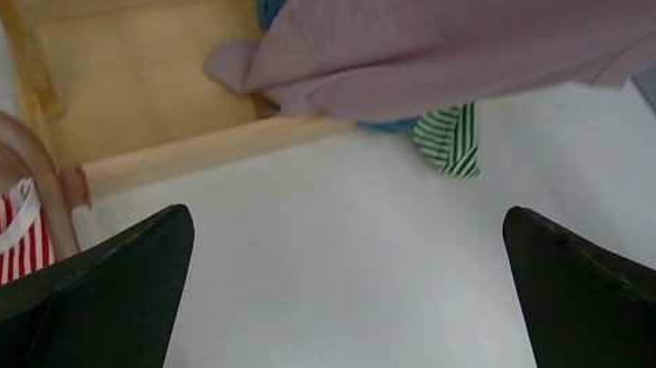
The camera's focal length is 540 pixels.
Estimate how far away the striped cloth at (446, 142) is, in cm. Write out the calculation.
Real span ~ 7.2 cm
Opposite edges: (417, 146), (477, 139)
Span in the image = sqrt((477 - 417)**2 + (146 - 139)**2) = 60 px
Depth = focal length * real span / span in the image = 540 * 7.2 / 60 = 64.8 cm
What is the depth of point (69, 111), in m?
0.56
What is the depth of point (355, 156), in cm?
62.6
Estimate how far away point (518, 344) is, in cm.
57.4
